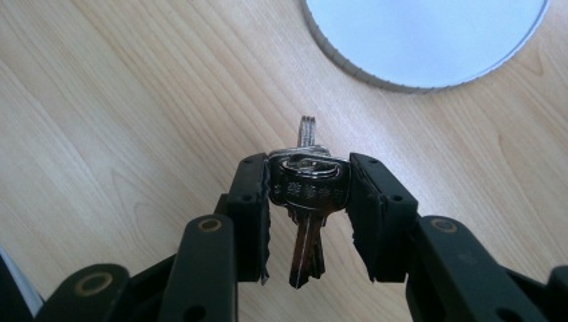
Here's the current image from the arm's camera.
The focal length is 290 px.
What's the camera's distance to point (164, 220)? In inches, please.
8.3
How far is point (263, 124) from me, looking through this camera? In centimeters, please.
20.7
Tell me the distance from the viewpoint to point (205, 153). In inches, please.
8.2
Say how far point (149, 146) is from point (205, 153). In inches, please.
1.6
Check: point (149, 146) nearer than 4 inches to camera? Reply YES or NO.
NO
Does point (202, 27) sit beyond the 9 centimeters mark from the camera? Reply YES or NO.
YES
